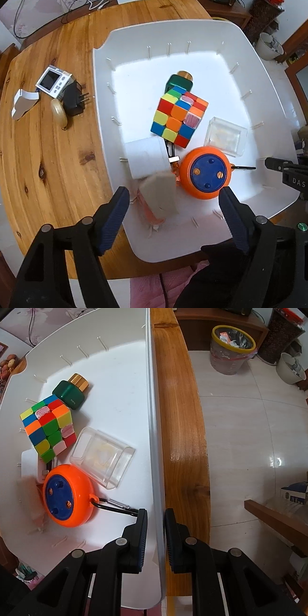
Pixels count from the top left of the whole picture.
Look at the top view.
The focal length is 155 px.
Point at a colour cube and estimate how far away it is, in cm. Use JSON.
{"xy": [178, 116], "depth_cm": 18.2}
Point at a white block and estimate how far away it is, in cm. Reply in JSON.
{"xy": [145, 157], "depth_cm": 21.0}
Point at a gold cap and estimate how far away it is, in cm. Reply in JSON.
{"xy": [186, 75], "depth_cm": 23.0}
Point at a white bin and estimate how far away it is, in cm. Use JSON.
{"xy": [197, 34], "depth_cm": 21.9}
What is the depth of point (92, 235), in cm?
6.5
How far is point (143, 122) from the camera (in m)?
0.245
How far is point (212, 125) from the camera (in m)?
0.250
